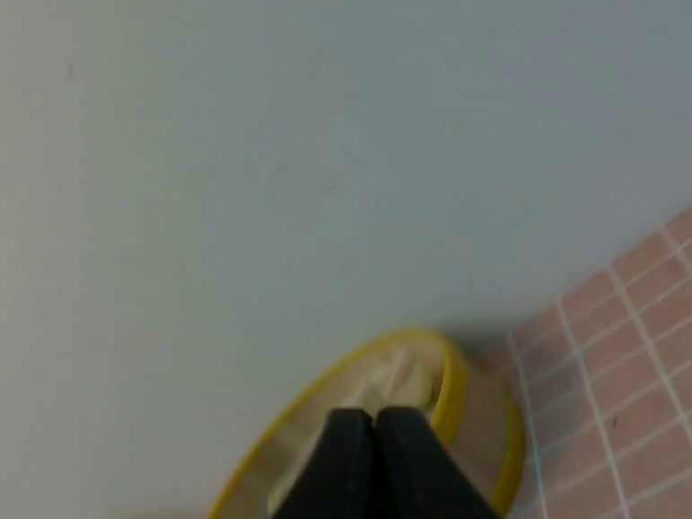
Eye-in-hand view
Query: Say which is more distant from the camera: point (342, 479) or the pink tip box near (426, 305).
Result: not in view
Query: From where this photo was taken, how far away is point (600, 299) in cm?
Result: 61.4
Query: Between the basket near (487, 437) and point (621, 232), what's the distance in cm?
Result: 21.0
